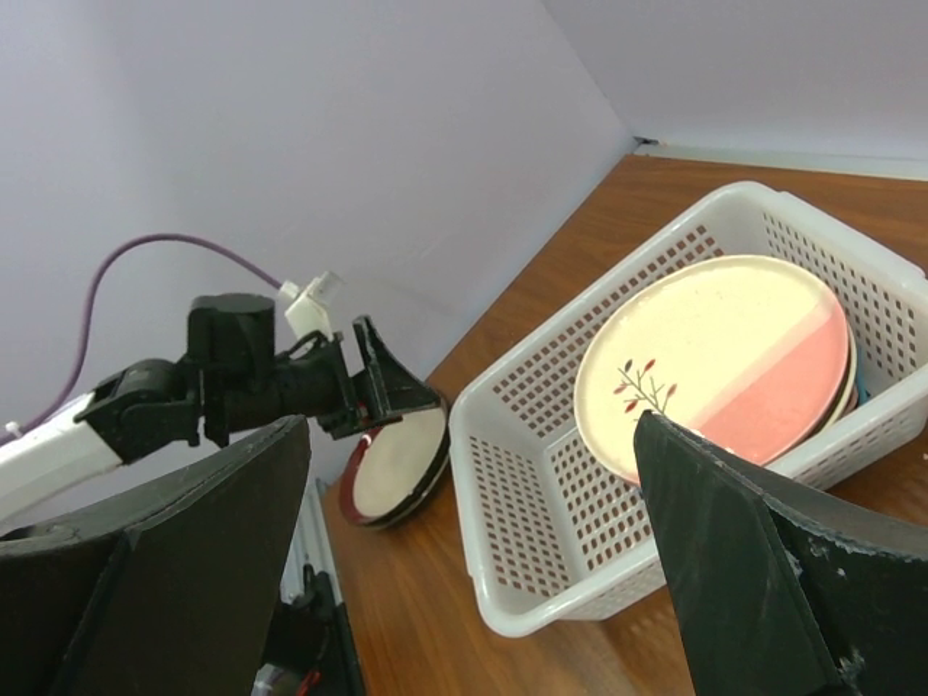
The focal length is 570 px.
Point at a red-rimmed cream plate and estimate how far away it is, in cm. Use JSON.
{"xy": [732, 347], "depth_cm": 42.4}
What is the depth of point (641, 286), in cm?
52.1
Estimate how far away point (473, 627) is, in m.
0.53
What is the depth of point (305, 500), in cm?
89.3
